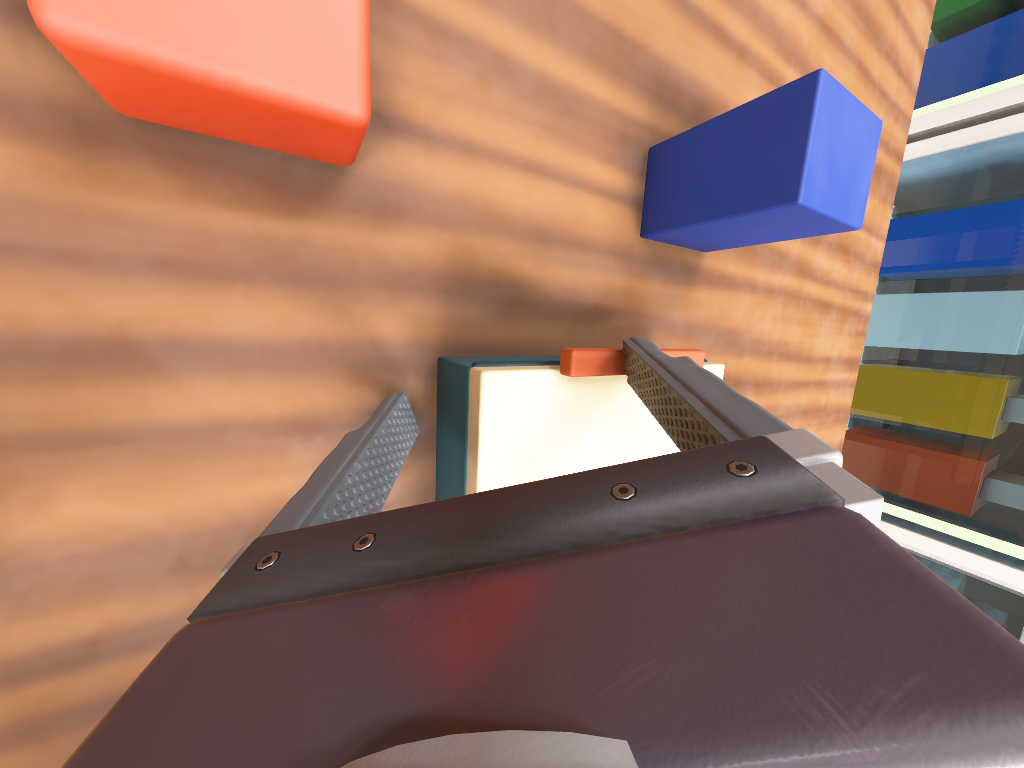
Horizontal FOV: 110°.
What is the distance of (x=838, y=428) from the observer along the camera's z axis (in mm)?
515

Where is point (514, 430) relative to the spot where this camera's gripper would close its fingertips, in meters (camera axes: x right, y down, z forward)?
(-0.001, 0.019, -0.019)

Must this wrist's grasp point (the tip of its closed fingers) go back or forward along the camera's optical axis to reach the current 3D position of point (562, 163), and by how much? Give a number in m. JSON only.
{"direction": "forward", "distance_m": 0.037}

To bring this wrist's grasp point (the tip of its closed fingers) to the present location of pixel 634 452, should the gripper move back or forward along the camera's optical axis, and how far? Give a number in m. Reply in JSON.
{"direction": "forward", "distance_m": 0.026}

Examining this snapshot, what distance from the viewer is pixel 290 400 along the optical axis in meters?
0.17

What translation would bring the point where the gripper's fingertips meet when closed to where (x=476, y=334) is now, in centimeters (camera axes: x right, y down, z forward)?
(-2.3, -3.1, 2.7)

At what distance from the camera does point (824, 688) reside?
1.36 inches

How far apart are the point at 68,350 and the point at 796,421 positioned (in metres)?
0.60

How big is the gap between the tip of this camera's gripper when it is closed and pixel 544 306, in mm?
73

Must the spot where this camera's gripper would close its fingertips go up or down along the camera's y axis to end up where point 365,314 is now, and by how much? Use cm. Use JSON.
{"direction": "up", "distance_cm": 3.6}

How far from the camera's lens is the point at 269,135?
0.14 m

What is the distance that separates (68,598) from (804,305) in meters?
0.59

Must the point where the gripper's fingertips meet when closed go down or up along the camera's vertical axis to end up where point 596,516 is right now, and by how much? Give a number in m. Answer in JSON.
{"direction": "down", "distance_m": 0.021}

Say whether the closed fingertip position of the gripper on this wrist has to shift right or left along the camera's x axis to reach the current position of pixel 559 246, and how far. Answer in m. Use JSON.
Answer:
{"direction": "right", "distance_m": 0.028}

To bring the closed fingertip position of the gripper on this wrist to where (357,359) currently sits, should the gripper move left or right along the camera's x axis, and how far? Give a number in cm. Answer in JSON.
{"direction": "left", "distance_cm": 8.0}

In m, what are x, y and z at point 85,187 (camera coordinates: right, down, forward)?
(-0.151, -0.069, 0.129)

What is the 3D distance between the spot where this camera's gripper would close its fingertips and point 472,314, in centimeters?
5.4

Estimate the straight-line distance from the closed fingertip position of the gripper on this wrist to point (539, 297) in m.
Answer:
0.07

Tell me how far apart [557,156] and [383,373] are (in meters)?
0.17

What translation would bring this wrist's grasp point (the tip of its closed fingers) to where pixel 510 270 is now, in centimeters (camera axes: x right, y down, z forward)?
(-0.3, -6.9, 3.1)
